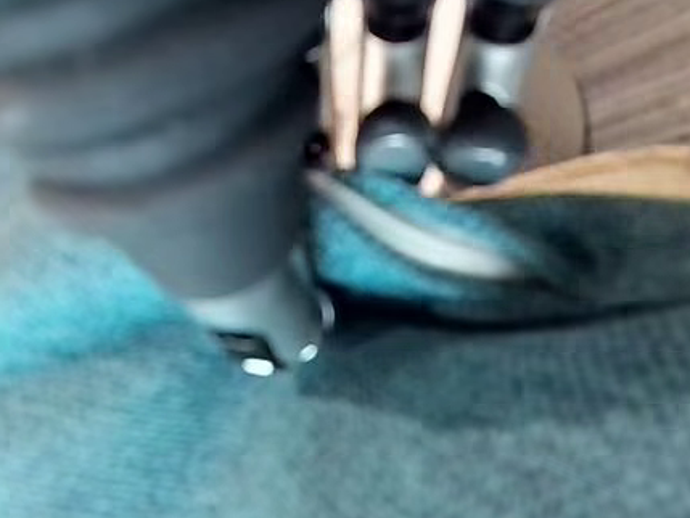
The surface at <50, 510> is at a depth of 11 centimetres.
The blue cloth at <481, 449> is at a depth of 8 centimetres.
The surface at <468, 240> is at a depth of 10 centimetres.
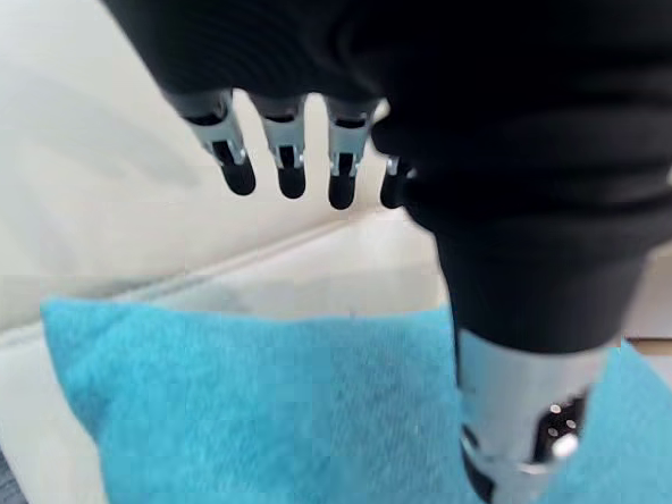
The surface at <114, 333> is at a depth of 16 centimetres.
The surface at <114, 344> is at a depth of 15 centimetres.
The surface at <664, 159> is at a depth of 4 centimetres.
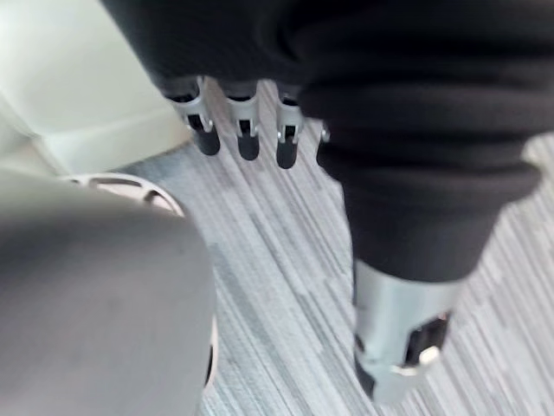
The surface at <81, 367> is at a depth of 12 centimetres.
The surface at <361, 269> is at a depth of 8 centimetres.
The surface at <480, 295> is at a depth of 81 centimetres.
